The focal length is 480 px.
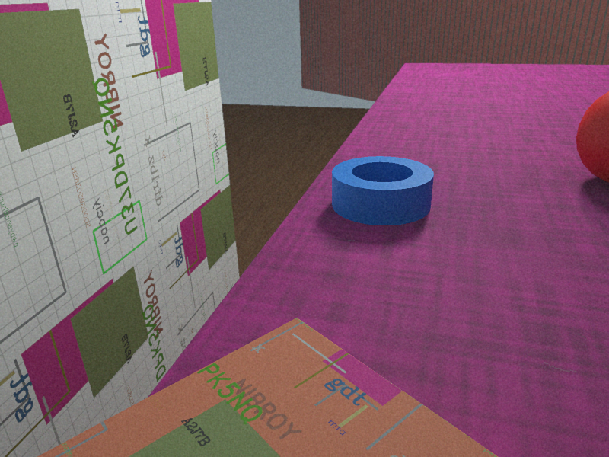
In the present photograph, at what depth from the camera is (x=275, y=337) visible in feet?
0.385

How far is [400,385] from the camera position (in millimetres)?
143

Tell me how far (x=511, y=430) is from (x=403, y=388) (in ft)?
0.098

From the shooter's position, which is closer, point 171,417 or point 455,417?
point 171,417

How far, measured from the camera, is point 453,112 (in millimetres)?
456

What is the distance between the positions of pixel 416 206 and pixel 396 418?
158mm

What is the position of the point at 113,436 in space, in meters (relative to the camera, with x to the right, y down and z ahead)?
(-0.036, 0.040, 0.092)

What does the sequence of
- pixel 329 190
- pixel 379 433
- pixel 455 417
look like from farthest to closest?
pixel 329 190, pixel 455 417, pixel 379 433

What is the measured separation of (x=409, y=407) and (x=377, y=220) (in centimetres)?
14.9

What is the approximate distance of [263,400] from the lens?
0.327 ft

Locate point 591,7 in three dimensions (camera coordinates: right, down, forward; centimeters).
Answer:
(187.8, -144.4, 316.8)

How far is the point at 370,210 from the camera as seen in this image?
23.9 centimetres

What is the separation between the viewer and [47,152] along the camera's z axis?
0.521 m

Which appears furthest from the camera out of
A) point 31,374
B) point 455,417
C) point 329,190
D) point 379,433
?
point 31,374

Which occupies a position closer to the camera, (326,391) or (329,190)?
(326,391)

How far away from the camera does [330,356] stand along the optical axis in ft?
0.364

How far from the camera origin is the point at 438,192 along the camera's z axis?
278mm

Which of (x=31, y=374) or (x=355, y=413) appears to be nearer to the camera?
(x=355, y=413)

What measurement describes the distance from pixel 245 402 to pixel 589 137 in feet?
0.833

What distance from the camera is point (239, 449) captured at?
89 mm

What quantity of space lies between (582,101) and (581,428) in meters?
0.447

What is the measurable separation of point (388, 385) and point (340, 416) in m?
0.013

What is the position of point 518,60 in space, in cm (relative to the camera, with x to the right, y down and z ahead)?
(160.8, -125.9, 362.7)
